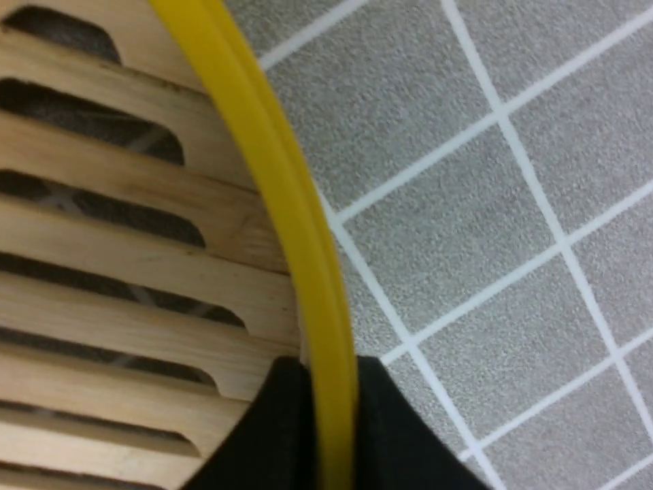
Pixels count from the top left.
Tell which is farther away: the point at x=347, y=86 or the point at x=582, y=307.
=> point at x=582, y=307
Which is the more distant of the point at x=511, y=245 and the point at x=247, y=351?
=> point at x=511, y=245
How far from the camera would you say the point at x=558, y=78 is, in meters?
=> 0.145
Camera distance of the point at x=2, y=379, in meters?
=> 0.129
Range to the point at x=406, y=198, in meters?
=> 0.145
